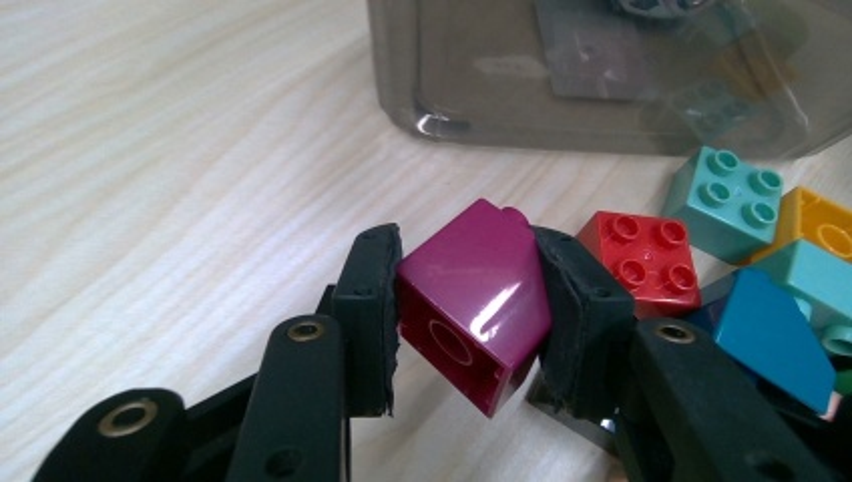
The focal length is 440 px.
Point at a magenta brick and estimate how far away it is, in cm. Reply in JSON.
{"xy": [473, 302], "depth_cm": 8.9}
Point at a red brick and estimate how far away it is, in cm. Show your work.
Location: (635, 252)
Edges: (617, 214), (690, 310)
Apparent size = √((690 − 617)² + (310 − 214)²) = 121 px
Actual size ≈ 3.7 cm
Depth = focal length × actual size / apparent size = 440 × 3.7 / 121 = 13.5 cm
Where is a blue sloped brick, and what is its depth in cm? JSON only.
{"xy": [764, 324], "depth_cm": 12.3}
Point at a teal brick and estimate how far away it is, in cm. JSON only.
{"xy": [726, 197], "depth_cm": 15.4}
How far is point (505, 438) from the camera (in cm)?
13.2
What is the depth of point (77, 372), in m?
0.130
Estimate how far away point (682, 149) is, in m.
0.175
